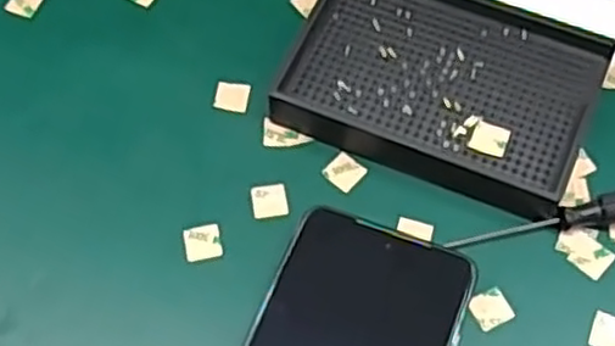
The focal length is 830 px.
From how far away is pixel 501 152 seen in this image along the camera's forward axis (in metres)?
0.367

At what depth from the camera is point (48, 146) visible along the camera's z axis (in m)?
0.394

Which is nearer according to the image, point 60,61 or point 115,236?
point 115,236

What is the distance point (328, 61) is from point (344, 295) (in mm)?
114

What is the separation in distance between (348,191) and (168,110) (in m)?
0.097

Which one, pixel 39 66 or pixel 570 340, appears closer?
pixel 570 340

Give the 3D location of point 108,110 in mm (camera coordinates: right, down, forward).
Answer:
(-96, -30, 405)

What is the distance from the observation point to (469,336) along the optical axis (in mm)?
342

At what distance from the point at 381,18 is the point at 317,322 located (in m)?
0.153

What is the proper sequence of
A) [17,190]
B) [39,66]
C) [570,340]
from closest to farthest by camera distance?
[570,340] → [17,190] → [39,66]

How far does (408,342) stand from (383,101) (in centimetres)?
11.3

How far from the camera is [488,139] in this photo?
370 millimetres

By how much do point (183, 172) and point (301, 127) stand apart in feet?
0.192

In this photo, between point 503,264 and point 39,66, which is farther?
point 39,66

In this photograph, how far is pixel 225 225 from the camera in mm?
371

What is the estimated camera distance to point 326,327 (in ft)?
1.099

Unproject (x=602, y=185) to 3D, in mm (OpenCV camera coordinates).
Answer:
(132, 6, 373)

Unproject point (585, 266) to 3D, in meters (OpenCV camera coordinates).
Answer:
(0.120, 0.040, 0.355)

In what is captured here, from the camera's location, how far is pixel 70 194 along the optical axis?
38.0 centimetres

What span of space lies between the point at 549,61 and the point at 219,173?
6.34 inches

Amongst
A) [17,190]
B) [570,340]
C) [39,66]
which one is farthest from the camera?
[39,66]

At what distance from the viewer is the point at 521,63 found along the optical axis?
388 mm

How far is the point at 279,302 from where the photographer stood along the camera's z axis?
34.0 centimetres
